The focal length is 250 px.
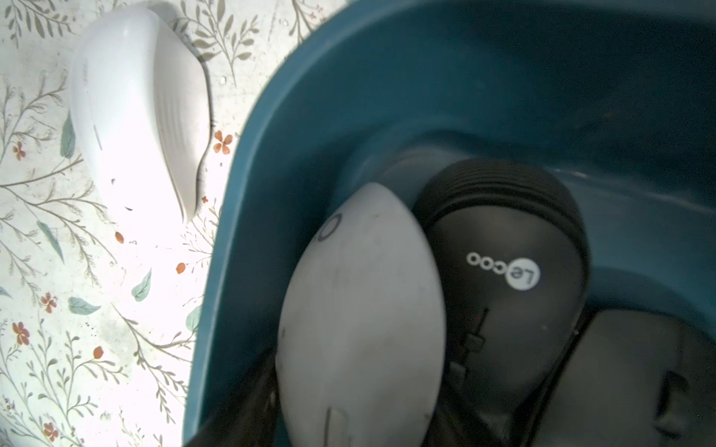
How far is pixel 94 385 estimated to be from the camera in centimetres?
18.3

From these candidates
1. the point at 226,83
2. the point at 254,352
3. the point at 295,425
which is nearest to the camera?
the point at 295,425

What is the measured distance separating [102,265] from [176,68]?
134 millimetres

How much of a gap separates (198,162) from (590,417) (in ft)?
0.628

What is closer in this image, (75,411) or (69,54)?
(69,54)

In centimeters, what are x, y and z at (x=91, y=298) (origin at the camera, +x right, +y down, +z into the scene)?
(-17.7, 5.2, 17.4)

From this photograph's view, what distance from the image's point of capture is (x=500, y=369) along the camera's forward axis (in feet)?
0.280

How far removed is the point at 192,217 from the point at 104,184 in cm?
4.1

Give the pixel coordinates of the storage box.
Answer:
[425, 76]

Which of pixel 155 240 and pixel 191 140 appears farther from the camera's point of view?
pixel 155 240

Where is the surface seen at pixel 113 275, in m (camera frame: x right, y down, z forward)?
(-0.155, 0.035, 0.166)

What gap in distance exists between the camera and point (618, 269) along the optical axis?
95 millimetres

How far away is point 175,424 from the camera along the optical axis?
0.547 feet

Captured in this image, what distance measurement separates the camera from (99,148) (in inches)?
4.66

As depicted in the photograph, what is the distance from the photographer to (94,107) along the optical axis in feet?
0.374

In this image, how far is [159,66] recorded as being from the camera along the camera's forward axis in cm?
11.6

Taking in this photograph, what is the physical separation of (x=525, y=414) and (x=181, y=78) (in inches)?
7.89

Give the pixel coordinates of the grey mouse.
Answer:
(360,310)

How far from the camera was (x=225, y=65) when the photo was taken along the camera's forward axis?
5.11 inches
